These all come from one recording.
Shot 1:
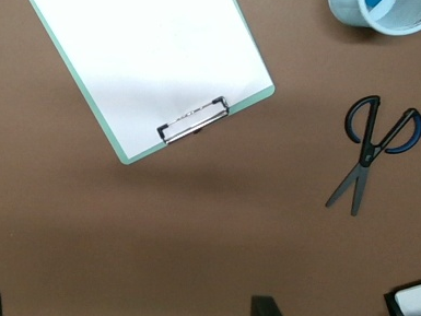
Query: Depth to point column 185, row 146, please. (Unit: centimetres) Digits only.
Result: 56.1
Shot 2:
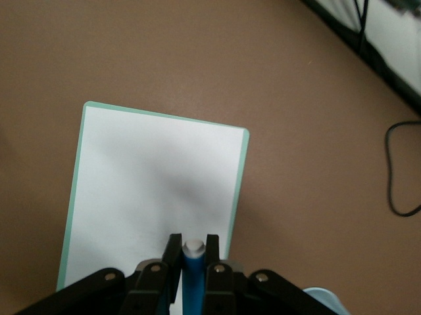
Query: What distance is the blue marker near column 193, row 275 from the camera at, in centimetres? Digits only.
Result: 14.3
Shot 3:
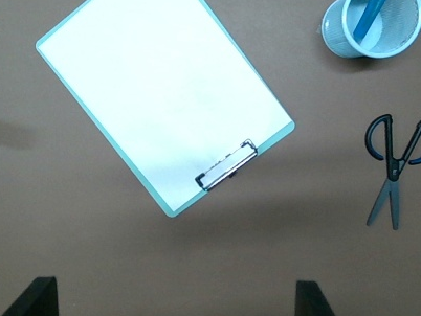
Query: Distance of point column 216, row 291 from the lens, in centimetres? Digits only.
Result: 60.2
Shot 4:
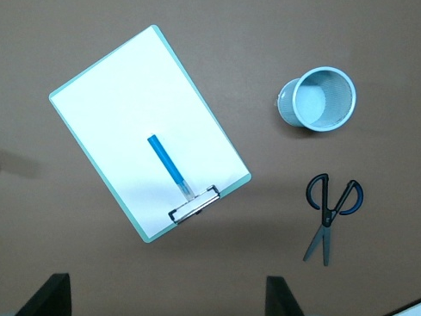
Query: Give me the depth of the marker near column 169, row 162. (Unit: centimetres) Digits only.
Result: 55.7
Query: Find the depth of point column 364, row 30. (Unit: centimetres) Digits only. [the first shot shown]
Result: 53.0
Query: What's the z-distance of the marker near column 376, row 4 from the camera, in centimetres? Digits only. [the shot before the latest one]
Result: 44.9
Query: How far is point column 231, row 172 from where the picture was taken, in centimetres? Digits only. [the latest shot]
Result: 57.5
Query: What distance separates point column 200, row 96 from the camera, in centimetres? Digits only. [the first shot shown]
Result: 53.9
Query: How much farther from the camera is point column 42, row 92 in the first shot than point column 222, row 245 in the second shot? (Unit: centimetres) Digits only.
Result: 17.9
